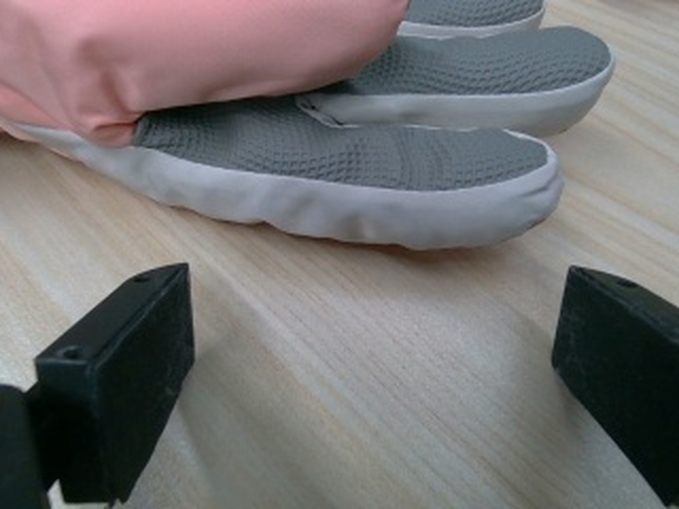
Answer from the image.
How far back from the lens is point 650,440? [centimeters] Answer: 6.7 centimetres
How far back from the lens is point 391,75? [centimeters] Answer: 10.8 centimetres
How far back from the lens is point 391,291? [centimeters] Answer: 11.2 centimetres
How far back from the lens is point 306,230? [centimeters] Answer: 11.1 centimetres
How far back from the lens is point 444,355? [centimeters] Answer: 10.4 centimetres
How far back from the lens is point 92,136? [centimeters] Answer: 10.6 centimetres
